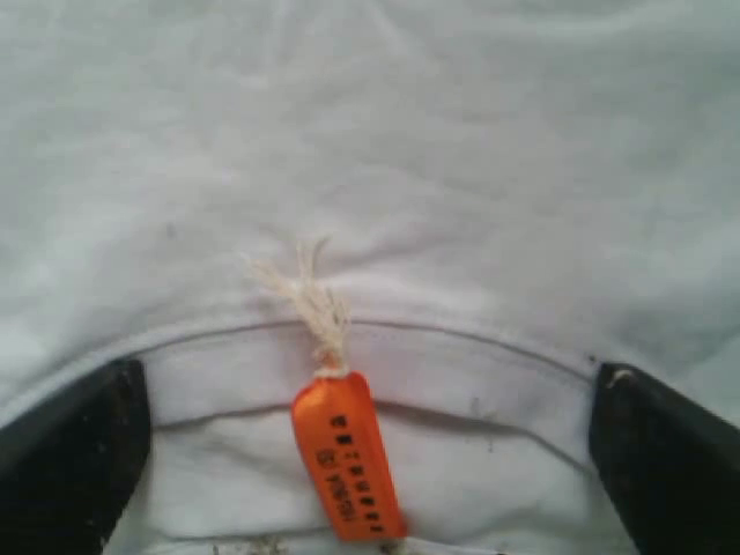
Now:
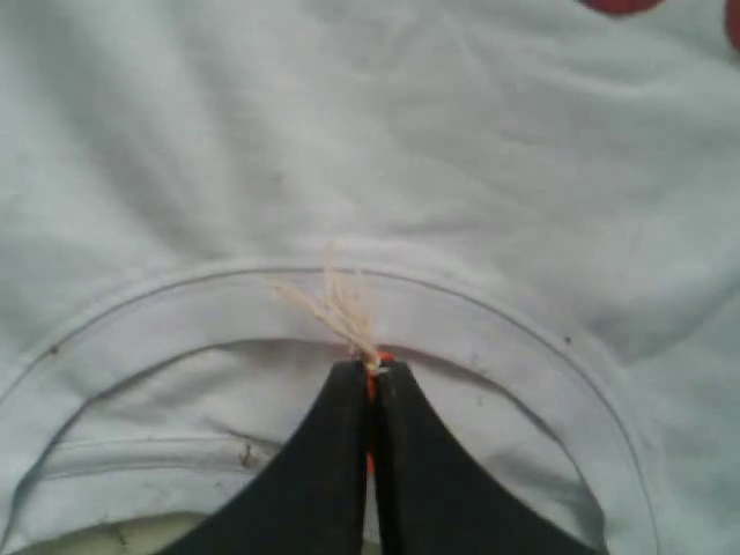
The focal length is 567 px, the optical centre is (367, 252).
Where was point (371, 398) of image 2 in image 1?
on the gripper
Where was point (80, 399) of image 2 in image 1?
hidden
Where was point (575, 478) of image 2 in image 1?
hidden
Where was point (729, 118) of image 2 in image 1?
out of view
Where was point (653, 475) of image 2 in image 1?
out of view
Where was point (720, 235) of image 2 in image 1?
out of view
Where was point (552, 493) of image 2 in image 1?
hidden
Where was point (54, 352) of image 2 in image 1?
hidden
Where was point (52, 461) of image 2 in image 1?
out of view
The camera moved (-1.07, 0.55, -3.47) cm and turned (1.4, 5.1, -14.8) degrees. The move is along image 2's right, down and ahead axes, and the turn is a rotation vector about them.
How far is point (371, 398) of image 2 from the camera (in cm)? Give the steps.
Match in image 1: it moves with the camera, so can't triangulate
Estimated depth: about 10.5 cm
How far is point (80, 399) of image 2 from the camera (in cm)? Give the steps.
Match in image 1: hidden, so can't triangulate
Estimated depth: about 15.2 cm
